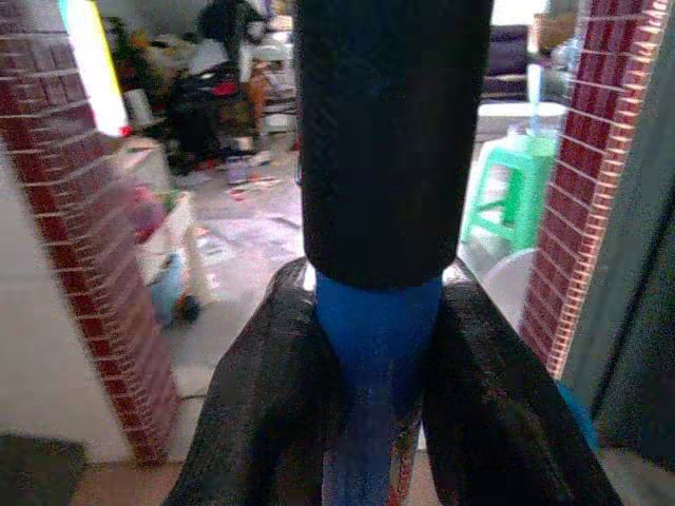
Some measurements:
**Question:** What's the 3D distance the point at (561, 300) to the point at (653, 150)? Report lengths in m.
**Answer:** 0.302 meters

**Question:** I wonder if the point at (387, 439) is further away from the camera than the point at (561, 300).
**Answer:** no

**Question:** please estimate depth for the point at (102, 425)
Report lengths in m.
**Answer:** 0.866 meters

